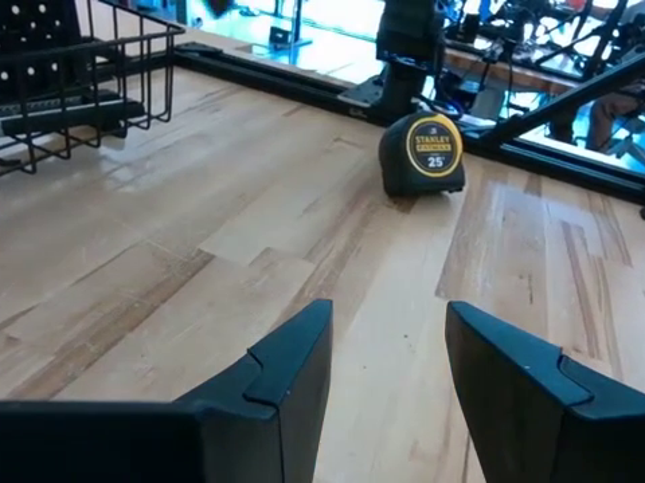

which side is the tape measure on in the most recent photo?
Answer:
right
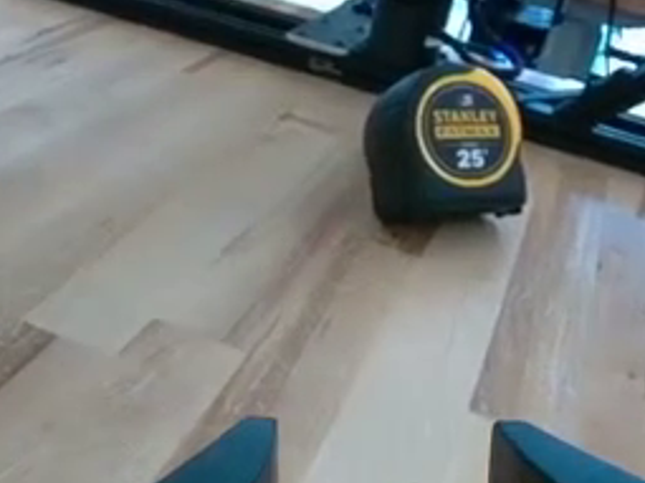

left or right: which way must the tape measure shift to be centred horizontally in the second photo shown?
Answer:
left
